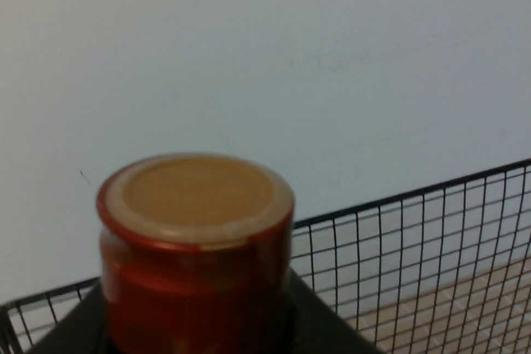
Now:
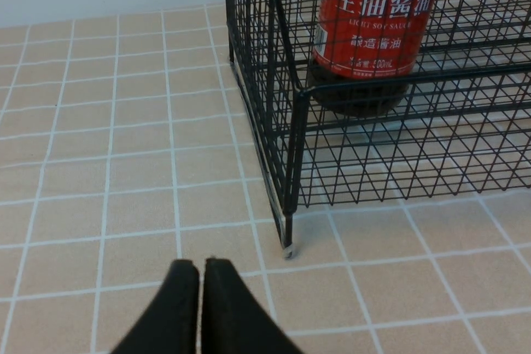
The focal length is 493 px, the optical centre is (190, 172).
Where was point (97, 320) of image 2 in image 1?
out of view
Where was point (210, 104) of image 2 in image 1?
out of view
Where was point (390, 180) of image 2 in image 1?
out of view
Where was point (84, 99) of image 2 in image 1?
out of view
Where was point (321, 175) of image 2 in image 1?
out of view
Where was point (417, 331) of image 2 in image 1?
out of view
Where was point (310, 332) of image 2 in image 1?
out of view
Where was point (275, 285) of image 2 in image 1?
out of view
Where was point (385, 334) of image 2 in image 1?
out of view
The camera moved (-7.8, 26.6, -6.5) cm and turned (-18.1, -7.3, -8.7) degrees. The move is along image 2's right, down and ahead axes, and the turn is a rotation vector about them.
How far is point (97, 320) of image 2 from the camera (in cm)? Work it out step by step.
Same point in image 1: out of view, so can't triangulate
Estimated depth ~ 26.6 cm
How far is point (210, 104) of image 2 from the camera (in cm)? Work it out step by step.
Same point in image 1: out of view, so can't triangulate
Estimated depth ~ 42.0 cm
